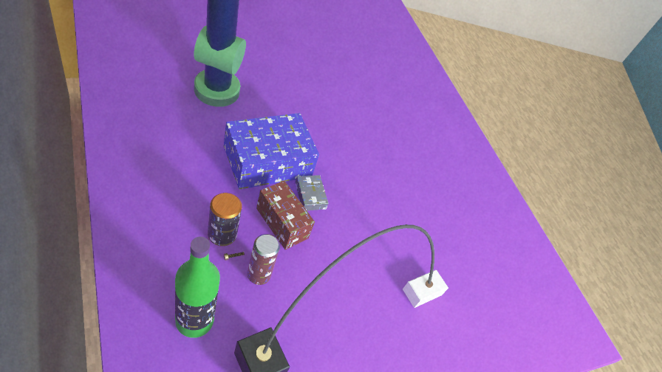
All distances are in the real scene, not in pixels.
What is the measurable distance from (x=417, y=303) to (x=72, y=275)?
47.67 inches

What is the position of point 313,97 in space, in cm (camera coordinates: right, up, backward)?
(-5.1, 26.2, -153.4)

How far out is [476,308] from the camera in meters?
1.228

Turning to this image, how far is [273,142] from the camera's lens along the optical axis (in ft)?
4.162

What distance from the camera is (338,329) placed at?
3.665 ft

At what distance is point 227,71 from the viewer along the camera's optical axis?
1.331 meters

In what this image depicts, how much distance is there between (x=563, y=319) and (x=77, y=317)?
4.923ft

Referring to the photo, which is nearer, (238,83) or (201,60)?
(201,60)

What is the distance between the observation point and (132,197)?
3.913 ft

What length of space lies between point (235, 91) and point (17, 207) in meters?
0.619

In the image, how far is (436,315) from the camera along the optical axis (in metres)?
1.193

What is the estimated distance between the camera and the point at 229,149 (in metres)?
1.292

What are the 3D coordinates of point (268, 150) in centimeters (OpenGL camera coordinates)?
(-14.9, 8.4, -124.8)

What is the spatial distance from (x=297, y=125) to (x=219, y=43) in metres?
0.277

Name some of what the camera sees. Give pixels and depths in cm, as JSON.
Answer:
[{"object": "box", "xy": [311, 193], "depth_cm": 128.6}, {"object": "can", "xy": [263, 259], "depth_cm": 104.3}, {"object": "bottle", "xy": [196, 291], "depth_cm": 88.5}]

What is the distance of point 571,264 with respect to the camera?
2.629m

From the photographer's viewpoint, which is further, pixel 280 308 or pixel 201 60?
pixel 201 60

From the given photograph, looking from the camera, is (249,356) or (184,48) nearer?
(249,356)
